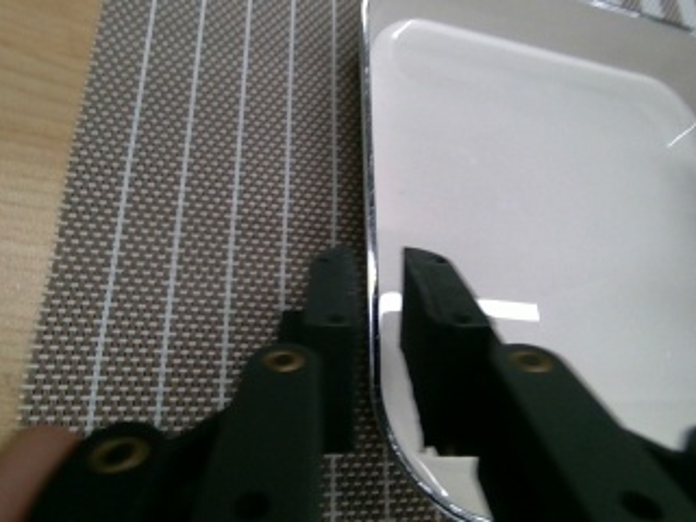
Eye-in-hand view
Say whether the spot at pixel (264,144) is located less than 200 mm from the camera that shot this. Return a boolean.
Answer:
True
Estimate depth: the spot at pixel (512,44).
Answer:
161 mm
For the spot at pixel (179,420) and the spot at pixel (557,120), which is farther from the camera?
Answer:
The spot at pixel (557,120)
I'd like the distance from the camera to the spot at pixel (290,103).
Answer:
129 mm
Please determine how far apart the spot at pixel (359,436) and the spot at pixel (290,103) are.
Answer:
88 mm
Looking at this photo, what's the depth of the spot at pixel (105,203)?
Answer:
106 mm
